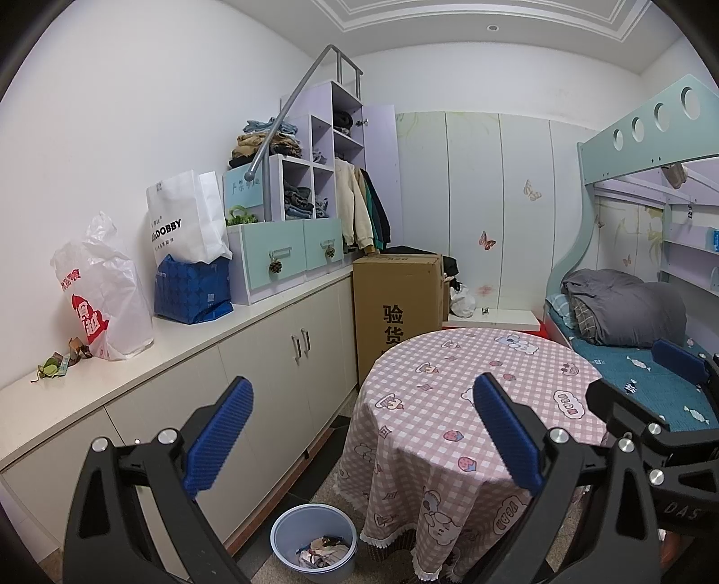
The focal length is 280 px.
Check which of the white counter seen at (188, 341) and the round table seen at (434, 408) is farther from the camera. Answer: The white counter.
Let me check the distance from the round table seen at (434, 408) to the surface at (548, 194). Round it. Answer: About 185 centimetres.
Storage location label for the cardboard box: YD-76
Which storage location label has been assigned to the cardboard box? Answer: The cardboard box has been assigned the storage location label YD-76.
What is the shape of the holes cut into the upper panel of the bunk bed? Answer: Round, like circles
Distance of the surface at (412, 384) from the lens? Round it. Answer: About 55 centimetres.
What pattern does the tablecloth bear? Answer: The tablecloth bears a pink and white checked pattern with cartoon designs.
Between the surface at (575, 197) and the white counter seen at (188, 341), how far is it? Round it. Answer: About 232 centimetres.
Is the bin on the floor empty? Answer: No, the bin on the floor has some crumpled items in it.
